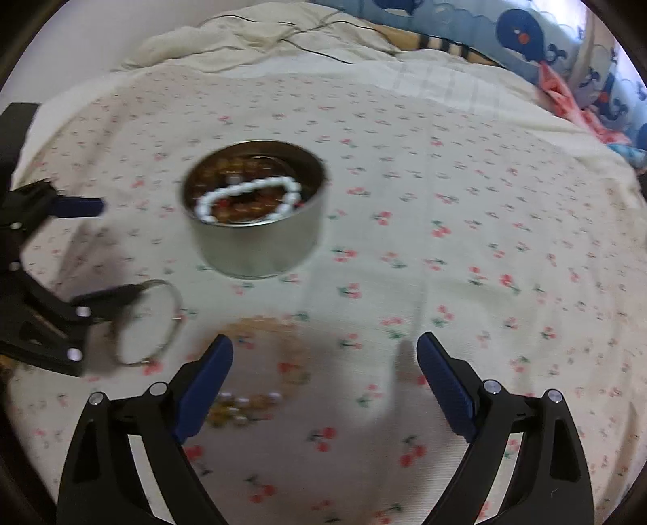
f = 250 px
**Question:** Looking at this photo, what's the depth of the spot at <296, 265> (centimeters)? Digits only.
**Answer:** 15.9

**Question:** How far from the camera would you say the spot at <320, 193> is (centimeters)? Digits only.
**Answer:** 13.8

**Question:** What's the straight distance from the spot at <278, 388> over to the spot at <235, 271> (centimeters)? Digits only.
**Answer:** 7.6

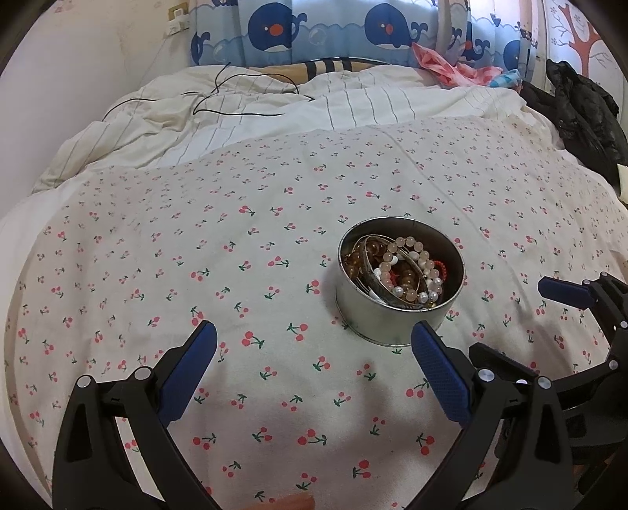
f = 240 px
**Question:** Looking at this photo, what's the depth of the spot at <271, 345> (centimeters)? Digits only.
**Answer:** 17.1

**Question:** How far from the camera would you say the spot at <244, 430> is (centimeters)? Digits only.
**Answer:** 12.8

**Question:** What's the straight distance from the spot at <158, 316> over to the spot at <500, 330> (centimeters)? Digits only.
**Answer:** 30.5

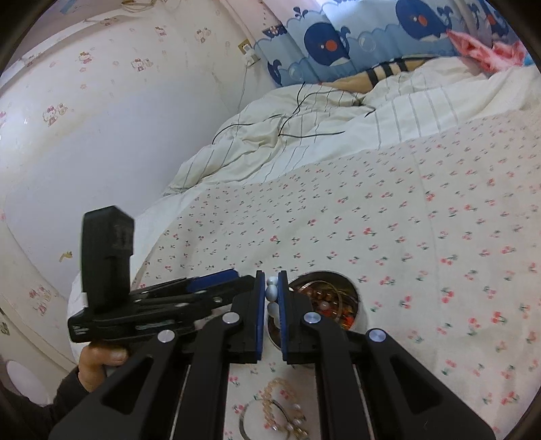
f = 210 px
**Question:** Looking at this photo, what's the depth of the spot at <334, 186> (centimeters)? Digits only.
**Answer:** 38.1

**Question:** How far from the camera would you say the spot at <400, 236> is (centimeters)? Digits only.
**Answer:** 22.8

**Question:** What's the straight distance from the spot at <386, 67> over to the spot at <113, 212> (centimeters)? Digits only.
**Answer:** 97.8

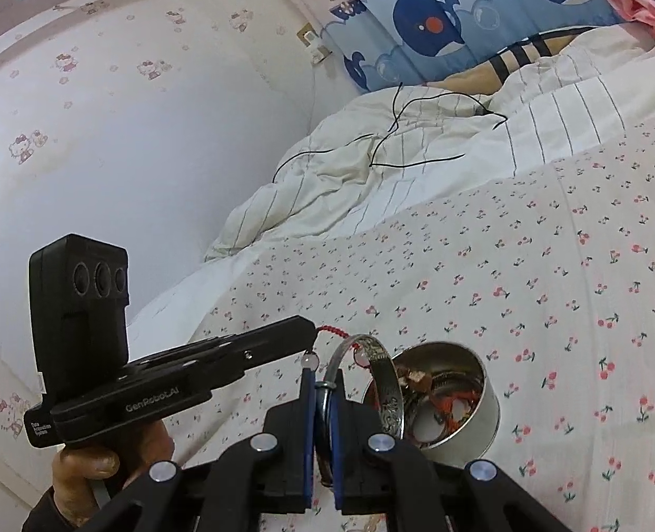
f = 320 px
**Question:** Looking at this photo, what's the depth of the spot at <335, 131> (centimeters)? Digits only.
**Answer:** 90.2

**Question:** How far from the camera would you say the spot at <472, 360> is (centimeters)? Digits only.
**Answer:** 21.2

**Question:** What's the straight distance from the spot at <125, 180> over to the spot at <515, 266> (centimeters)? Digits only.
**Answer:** 92.8

